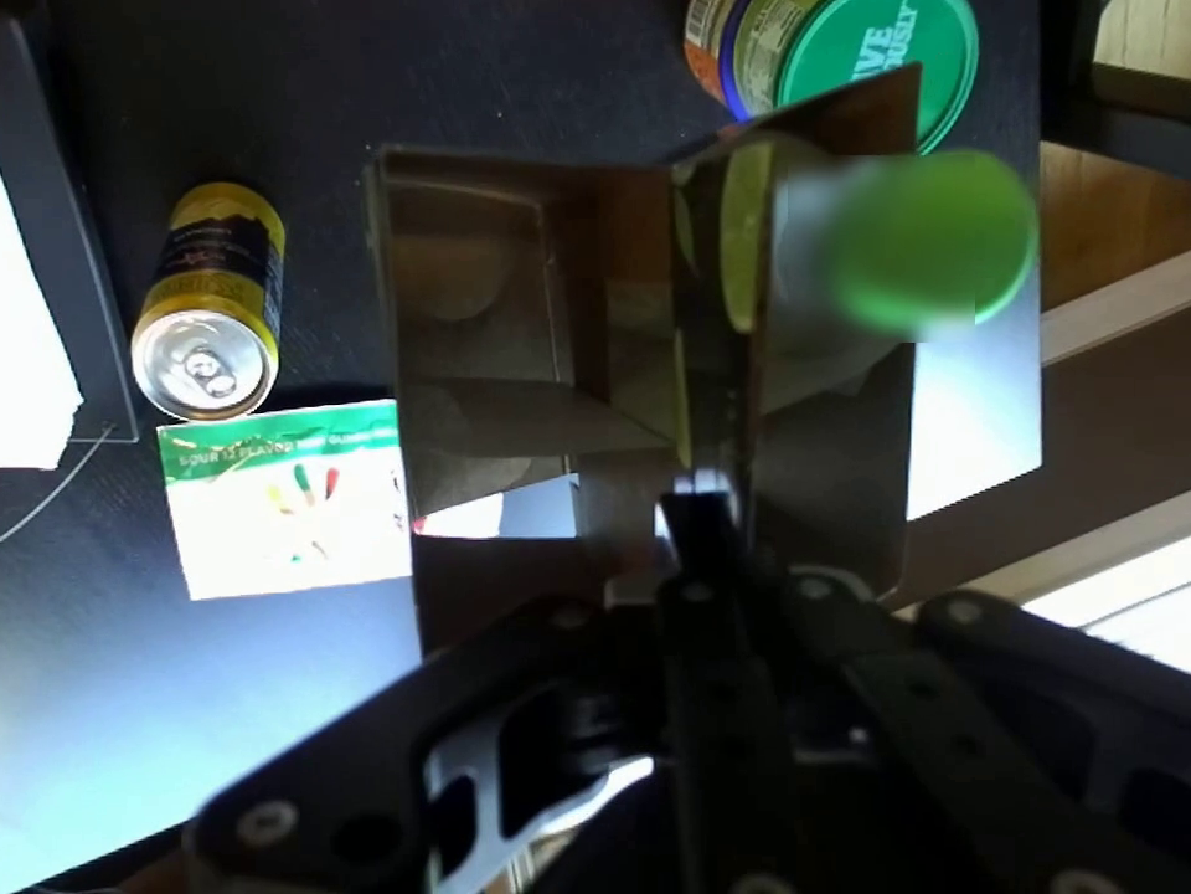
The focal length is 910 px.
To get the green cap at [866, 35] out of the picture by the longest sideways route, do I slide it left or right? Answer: left
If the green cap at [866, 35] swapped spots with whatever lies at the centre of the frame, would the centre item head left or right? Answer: right
